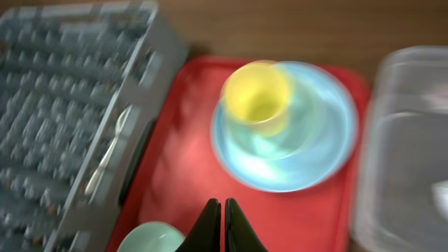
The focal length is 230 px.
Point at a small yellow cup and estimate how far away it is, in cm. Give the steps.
Pixel: (257, 92)
Edges: (244, 124), (276, 68)
Size in the image = sqrt((276 - 244)**2 + (124 - 68)**2) = 64 px
Real size ~ 7.1 cm
Depth = focal length * real size / size in the image = 230 * 7.1 / 64 = 25.5 cm
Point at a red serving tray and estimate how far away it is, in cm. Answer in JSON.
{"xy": [299, 219], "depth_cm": 27.6}
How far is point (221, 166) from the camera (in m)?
0.332
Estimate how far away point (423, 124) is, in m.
0.266
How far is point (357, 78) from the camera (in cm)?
30.9
